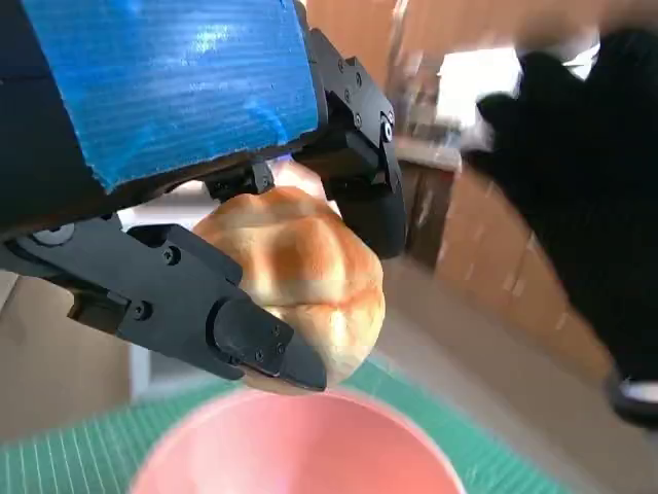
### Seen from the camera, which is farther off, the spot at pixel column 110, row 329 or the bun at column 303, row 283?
the bun at column 303, row 283

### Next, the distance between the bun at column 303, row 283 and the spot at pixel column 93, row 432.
14 inches

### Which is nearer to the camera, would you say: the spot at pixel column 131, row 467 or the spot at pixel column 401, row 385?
the spot at pixel column 131, row 467

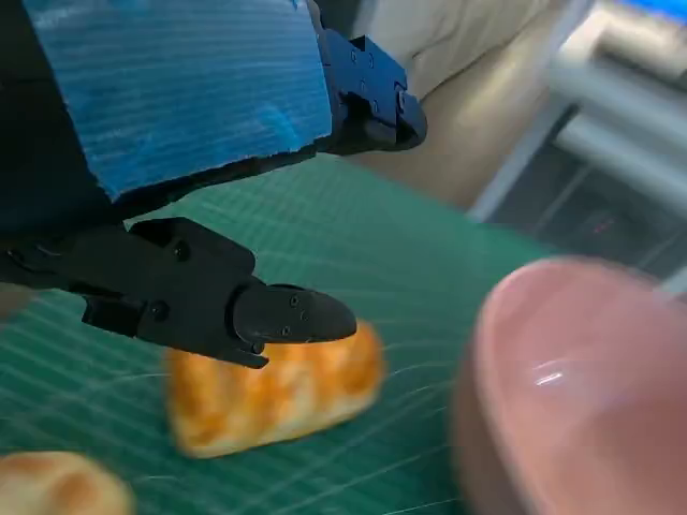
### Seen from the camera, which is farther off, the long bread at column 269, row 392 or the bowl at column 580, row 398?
the bowl

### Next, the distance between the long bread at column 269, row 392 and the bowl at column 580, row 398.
8 inches

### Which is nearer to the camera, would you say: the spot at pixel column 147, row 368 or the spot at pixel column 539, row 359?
the spot at pixel column 147, row 368

